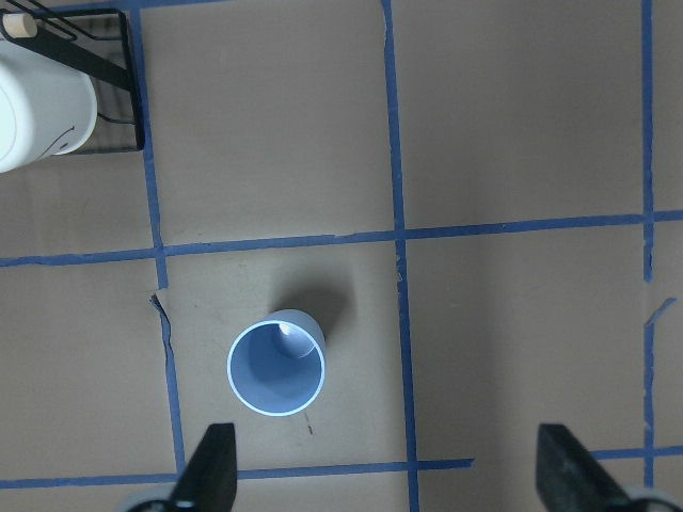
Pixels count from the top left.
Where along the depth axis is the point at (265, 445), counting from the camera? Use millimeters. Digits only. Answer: 512
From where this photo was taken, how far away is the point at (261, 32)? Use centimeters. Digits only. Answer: 47.1
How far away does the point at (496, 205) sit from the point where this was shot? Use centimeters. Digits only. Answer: 48.1
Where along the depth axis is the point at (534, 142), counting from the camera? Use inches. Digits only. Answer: 18.7
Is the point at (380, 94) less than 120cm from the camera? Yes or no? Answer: Yes
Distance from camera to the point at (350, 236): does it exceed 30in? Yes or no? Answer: No
